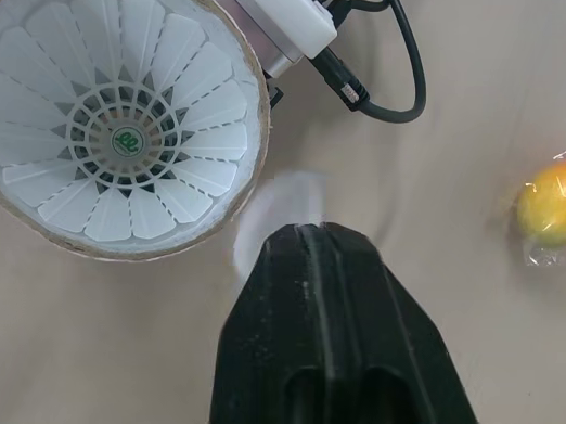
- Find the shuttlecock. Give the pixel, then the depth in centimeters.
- (x=113, y=136), 11.7 centimeters
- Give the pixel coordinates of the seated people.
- I don't see the seated people anywhere in the frame.
